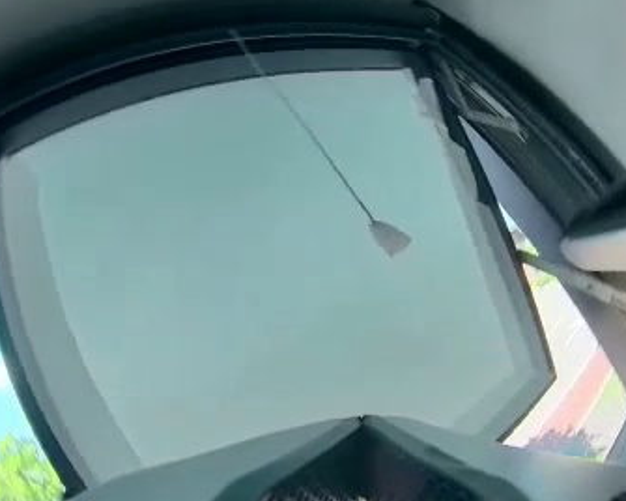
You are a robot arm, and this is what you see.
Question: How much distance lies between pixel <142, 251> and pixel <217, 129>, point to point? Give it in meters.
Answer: 0.209 m.

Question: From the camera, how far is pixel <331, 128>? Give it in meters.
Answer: 0.475 m.

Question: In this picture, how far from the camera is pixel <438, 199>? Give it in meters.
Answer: 0.497 m.

